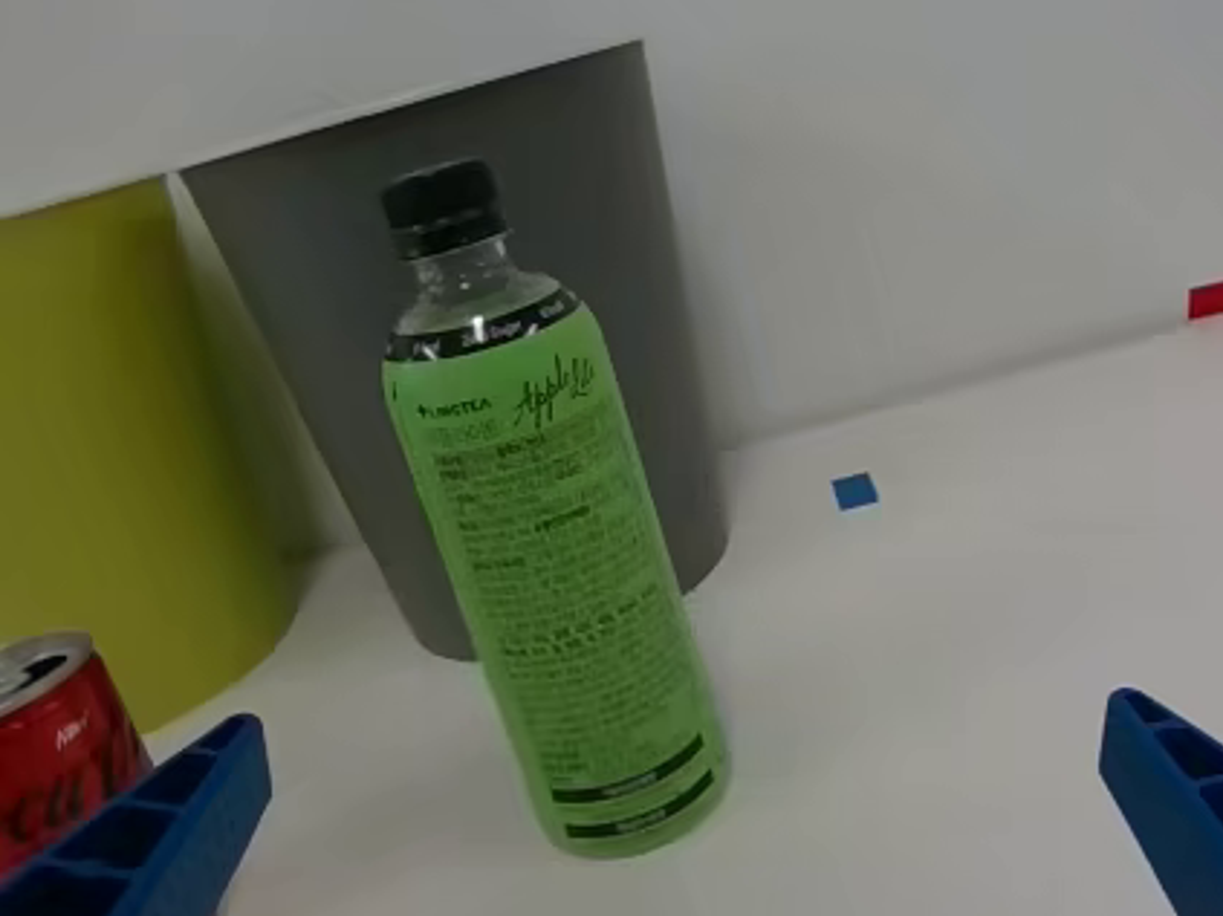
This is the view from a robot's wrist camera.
- Before the grasp: does the bottle at x=516, y=426 fit within a 5.5 in grip aperture? (Y/N)
- Y
- What's the biggest dimension of the bottle at x=516, y=426?
- approx. 8.1 in
- which one is more distant the gray bin at x=582, y=177 or the red can at x=62, y=735
- the gray bin
- Report the depth value at the bottle at x=516, y=426.
- approx. 11.6 in
